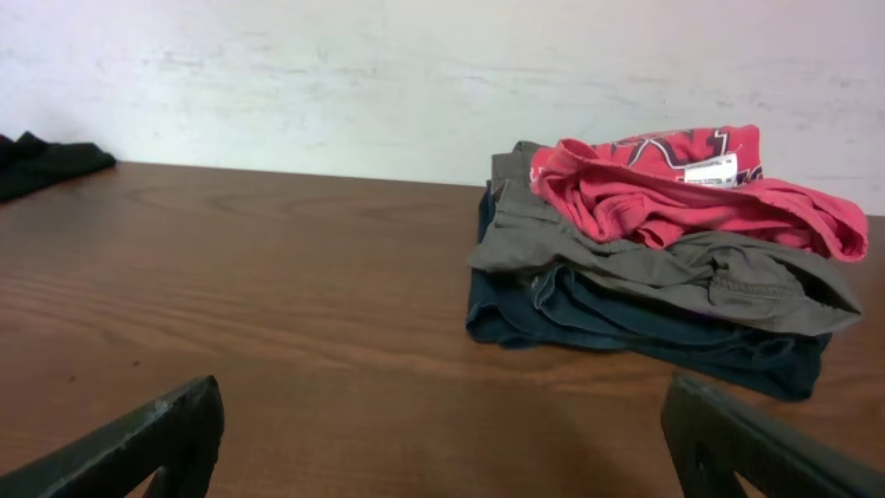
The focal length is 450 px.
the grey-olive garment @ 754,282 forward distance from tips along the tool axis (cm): 18.1
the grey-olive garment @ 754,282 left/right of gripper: right
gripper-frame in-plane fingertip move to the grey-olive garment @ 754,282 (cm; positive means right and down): (20.2, 6.9)
